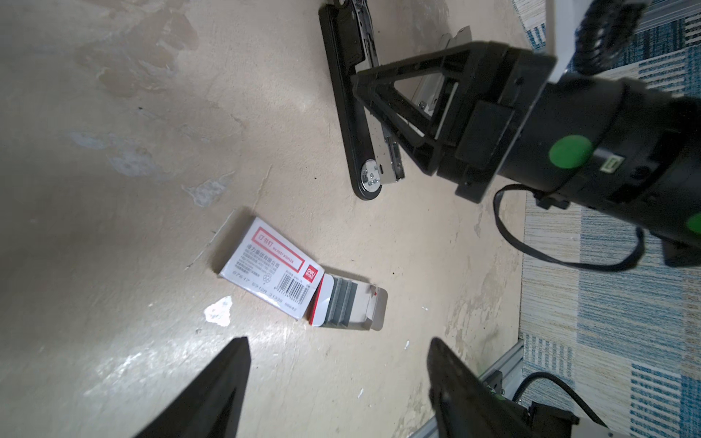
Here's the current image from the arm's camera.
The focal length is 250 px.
the white box located at (268, 266) L/R: Left
gripper tip distance to the red label located at (310, 274): 3.7 inches
